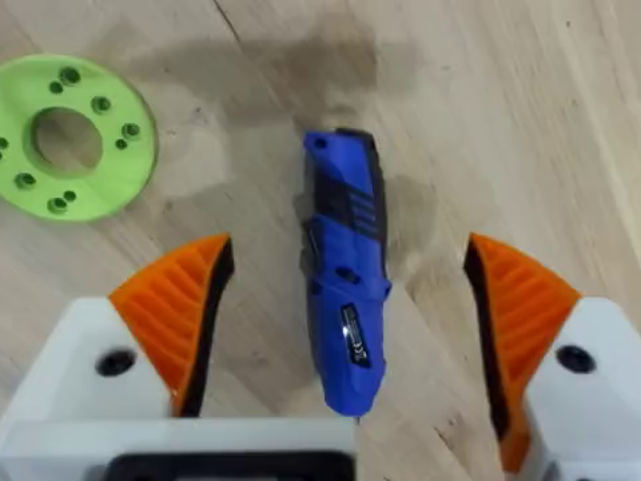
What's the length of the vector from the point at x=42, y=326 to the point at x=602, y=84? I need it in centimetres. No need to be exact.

39 cm

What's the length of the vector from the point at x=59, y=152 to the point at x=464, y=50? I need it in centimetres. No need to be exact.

23 cm

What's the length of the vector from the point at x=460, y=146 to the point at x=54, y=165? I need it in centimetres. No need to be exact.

23 cm

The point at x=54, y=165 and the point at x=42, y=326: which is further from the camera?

The point at x=42, y=326

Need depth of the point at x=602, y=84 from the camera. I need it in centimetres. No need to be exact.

32 cm

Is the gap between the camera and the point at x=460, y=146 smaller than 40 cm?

Yes

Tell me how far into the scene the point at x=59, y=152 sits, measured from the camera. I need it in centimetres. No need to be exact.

25 cm

